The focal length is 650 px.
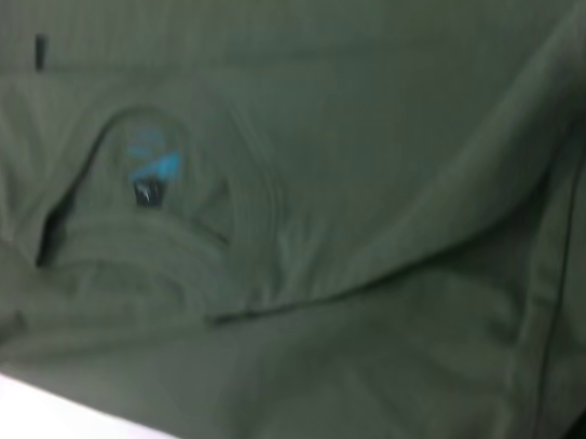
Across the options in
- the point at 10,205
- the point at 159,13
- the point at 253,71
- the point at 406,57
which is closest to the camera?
the point at 406,57

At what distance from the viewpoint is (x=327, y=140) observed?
0.286m

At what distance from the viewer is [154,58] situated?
0.368 m

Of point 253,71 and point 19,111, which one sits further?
point 19,111

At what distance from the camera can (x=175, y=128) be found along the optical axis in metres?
0.346

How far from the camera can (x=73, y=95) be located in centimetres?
39.8

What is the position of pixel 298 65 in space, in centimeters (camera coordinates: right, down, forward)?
(0.2, -7.1, 30.1)

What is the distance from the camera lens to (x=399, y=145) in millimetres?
268

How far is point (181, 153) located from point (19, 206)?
0.467 feet

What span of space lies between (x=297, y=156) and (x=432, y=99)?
66 millimetres

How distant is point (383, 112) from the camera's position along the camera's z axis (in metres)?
0.272

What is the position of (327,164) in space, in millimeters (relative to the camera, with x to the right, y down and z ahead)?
(15, -24, 286)

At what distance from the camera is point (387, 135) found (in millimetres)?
271

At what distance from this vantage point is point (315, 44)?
0.978ft

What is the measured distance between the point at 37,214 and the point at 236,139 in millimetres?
159

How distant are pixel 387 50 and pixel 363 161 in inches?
1.87

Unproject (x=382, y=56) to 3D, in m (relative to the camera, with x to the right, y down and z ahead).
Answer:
(0.038, -0.068, 0.276)

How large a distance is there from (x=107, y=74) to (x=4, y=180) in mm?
109

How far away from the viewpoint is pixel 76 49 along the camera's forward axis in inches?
16.31

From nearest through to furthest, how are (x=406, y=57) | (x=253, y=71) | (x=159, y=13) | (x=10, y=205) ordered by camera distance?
(x=406, y=57), (x=253, y=71), (x=159, y=13), (x=10, y=205)

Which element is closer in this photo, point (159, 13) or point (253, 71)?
point (253, 71)

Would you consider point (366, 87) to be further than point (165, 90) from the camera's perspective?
No

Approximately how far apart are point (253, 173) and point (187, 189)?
4.4cm
